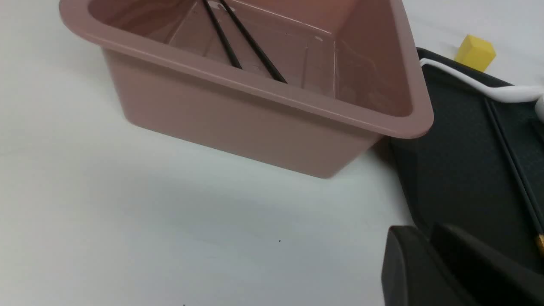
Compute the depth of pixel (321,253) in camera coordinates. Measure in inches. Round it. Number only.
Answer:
10
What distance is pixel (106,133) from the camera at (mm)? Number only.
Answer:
271
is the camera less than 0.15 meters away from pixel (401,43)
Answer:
No.
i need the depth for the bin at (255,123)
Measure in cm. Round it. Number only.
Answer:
25
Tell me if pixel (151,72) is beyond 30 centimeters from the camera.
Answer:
No.
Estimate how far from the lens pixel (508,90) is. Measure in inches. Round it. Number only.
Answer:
18
